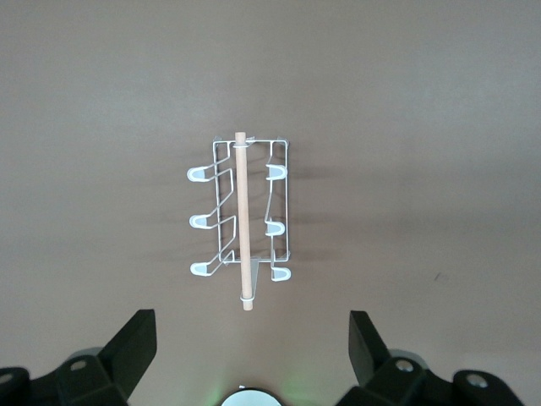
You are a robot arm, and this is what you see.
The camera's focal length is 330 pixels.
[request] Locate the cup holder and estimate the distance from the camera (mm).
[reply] (241, 216), 439 mm
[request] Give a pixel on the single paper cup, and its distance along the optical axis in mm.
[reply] not in view
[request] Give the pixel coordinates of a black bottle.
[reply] black bottle not visible
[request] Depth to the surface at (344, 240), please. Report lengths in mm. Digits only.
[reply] 630
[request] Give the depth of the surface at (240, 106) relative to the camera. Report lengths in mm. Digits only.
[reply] 578
